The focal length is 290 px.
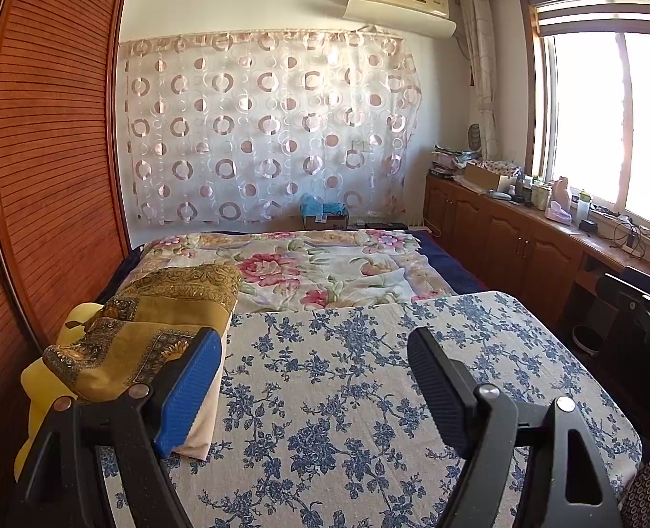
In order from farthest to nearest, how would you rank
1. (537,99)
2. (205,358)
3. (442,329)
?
(537,99), (442,329), (205,358)

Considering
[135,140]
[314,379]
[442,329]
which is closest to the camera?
[314,379]

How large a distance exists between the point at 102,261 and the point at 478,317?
118.8 centimetres

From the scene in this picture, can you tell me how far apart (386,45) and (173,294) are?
2.209 metres

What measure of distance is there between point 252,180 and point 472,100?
6.147 feet

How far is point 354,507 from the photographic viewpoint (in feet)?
0.632

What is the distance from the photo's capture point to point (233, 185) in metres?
1.933

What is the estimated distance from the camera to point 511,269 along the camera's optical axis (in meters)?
1.407

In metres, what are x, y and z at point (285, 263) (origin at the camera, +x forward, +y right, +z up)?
(1.204, -0.161, 0.003)

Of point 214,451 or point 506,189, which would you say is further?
point 506,189

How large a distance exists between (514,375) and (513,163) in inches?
76.66

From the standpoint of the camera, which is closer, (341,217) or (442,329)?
(442,329)

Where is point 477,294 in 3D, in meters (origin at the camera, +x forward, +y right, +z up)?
(0.526, 0.302, -0.061)

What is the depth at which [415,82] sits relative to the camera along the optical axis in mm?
1847

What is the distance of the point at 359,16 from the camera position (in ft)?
4.971

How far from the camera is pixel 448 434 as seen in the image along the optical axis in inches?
2.80

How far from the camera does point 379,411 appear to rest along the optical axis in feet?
0.993

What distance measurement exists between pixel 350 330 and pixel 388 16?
215.3 cm

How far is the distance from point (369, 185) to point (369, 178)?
54 millimetres

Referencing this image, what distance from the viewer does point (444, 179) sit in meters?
2.004

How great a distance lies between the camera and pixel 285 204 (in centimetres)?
207.0

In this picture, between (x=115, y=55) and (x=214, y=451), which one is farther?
(x=115, y=55)

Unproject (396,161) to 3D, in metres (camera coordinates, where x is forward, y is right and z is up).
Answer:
(2.068, 0.537, 0.763)
